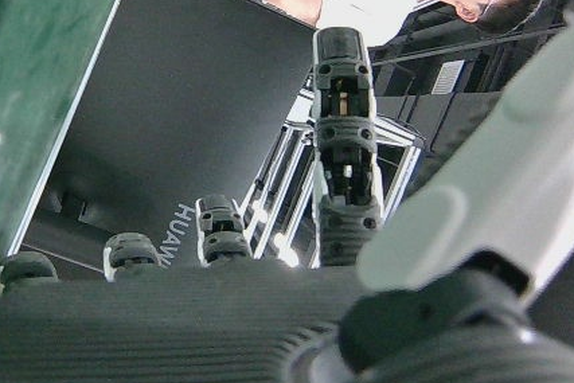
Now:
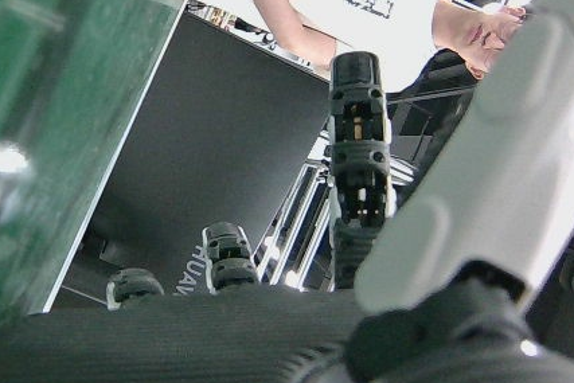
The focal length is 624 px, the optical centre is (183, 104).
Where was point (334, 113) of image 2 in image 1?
moved
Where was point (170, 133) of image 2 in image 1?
[146, 87]
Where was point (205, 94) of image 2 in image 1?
[182, 45]
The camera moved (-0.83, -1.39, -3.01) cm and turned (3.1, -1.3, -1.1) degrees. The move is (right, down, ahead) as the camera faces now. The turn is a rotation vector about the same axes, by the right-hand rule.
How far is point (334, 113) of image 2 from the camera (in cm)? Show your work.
Match in image 1: it moved, so can't triangulate
Depth by eye ≈ 20.1 cm
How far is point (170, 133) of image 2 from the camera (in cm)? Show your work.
Match in image 1: (146, 87)
Lens distortion: small
Without the rotation = (146, 87) rotated by (-3.1, 1.3, 1.1) degrees = (160, 120)
Disparity in y = 120 - 133 = -13 px
Pixels from centre = 120 - 104 = 16 px
Depth = (focal length · move down - pixels from centre · move ahead) / disparity = (624 · (-1.39) - 16 · (-3.01)) / (-13) = (-867.36 - (-48.16)) / (-13) = -819.2 / (-13) = 63.0 cm
